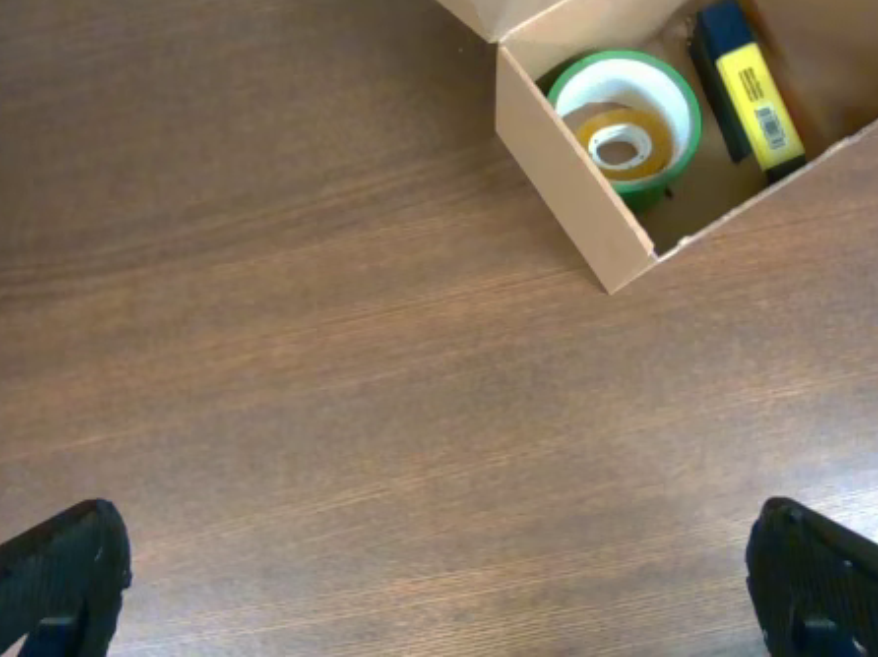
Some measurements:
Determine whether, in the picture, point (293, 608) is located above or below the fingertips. below
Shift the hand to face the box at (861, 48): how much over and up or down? 24.2 centimetres to the right, then 4.4 centimetres up
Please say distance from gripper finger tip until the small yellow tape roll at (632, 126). 36.2 centimetres
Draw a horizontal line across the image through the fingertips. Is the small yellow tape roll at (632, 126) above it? yes
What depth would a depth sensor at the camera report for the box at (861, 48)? 36.8 centimetres
